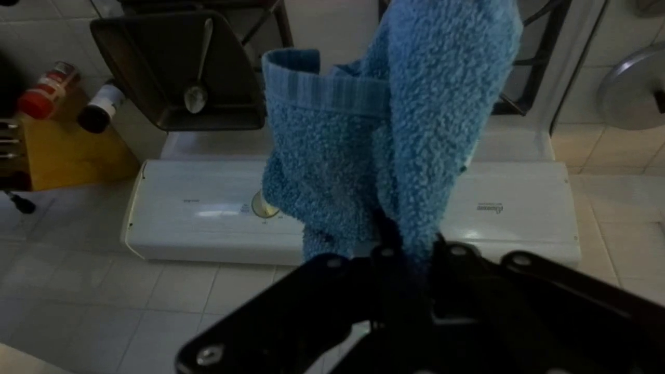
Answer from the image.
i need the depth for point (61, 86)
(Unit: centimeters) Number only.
68.2
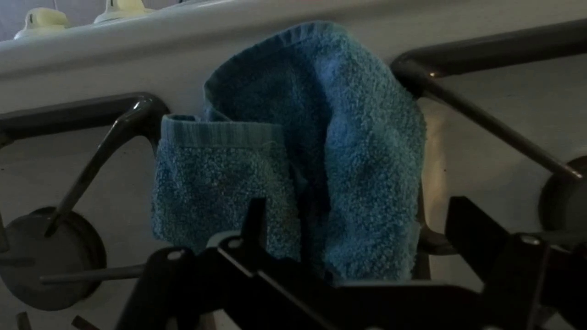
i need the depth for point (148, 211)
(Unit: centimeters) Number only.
26.2
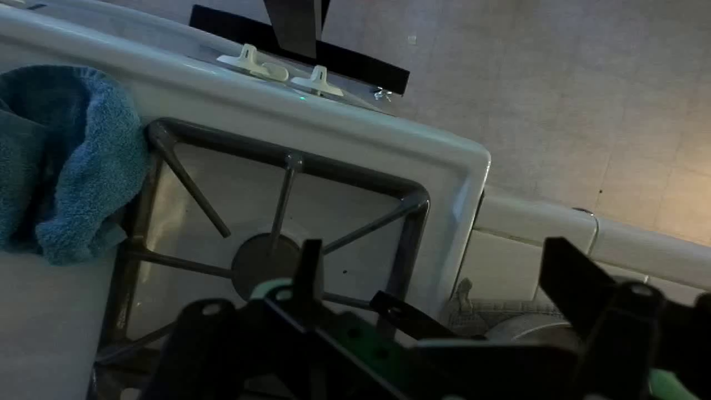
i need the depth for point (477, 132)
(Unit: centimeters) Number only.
131.6
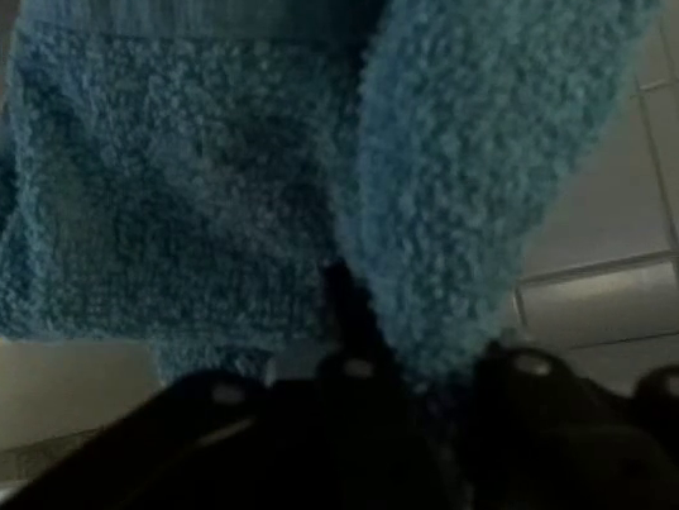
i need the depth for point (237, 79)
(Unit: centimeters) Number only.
14.8
